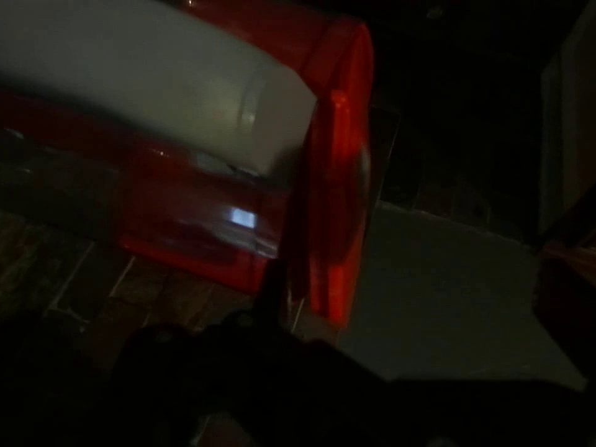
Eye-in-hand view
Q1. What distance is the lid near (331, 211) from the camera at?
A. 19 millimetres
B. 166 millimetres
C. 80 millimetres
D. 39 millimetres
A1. B. 166 millimetres

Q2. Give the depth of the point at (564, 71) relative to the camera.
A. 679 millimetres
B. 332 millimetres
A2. A. 679 millimetres

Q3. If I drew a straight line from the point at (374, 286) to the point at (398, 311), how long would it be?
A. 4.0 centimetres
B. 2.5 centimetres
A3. A. 4.0 centimetres

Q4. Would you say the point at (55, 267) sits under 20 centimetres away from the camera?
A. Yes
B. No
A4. B. No

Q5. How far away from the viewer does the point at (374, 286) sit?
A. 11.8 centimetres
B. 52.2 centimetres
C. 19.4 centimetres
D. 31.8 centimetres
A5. B. 52.2 centimetres

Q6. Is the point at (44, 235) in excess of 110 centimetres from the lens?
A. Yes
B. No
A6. B. No

